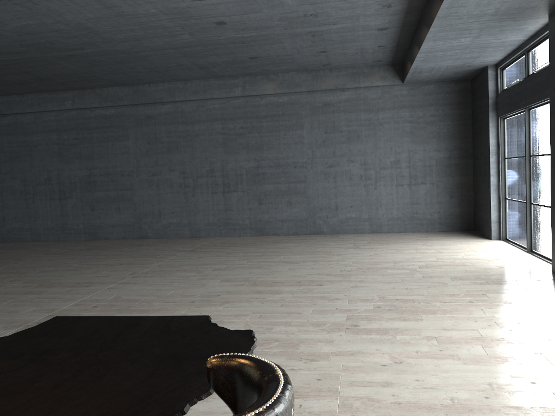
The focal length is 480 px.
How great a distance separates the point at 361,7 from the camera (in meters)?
7.87

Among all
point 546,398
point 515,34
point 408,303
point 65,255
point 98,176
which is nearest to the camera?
point 546,398

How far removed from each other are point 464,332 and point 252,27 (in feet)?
20.8

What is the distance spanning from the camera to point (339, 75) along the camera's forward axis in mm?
12401

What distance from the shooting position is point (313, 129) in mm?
12778

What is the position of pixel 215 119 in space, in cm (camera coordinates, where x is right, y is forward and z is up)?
(-169, 1321, 230)

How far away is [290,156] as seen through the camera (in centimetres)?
1293

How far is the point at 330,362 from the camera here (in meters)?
4.21

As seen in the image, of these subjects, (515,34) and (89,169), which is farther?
(89,169)

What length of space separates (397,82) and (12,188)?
453 inches

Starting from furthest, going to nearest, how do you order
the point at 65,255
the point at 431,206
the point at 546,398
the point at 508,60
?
the point at 431,206 > the point at 65,255 > the point at 508,60 > the point at 546,398

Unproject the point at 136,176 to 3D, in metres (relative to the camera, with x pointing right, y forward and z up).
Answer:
(-4.03, 13.72, 0.75)

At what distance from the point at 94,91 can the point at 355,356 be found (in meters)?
11.9

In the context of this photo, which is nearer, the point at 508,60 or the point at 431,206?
the point at 508,60

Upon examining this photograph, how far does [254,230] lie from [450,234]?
5076mm

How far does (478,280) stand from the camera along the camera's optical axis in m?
6.93

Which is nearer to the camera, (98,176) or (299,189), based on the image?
(299,189)

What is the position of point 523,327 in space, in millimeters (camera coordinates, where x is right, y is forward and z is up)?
(2488, 4854, -1261)

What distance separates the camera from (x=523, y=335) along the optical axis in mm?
4639

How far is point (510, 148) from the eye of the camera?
32.8 ft

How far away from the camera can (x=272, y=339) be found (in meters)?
4.86

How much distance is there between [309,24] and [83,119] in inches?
321

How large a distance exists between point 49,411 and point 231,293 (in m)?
5.31
